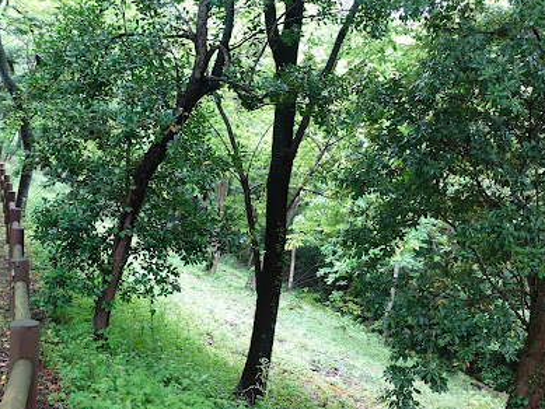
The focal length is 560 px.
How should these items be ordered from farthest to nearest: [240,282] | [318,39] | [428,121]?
[240,282] → [318,39] → [428,121]

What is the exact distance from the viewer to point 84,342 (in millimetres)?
7002

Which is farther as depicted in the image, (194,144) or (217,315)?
(217,315)

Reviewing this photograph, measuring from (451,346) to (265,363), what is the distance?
9.97ft

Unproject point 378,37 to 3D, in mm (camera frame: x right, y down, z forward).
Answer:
(1413, -2202, 7640)

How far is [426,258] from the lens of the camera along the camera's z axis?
749 centimetres

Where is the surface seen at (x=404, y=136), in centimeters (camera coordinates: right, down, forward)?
(162, -82, 697)

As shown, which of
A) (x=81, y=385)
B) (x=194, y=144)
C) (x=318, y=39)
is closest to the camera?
(x=81, y=385)

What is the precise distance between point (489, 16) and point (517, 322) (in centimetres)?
445

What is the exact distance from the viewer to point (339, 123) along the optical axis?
739cm

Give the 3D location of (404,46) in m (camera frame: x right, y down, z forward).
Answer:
(2.50, -2.97, 10.93)

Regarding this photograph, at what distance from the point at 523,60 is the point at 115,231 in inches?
216

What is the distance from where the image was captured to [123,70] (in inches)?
292

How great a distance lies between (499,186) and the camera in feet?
22.9

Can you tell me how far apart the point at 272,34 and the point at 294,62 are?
75cm

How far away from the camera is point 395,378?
6.90 metres

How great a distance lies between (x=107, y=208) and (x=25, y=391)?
17.4ft

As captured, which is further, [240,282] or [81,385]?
[240,282]

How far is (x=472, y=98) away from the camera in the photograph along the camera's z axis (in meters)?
6.94

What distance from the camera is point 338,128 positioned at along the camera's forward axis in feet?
24.8

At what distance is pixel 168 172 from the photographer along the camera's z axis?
8476 mm

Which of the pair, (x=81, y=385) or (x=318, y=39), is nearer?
(x=81, y=385)

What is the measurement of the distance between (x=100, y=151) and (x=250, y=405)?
4.46 m
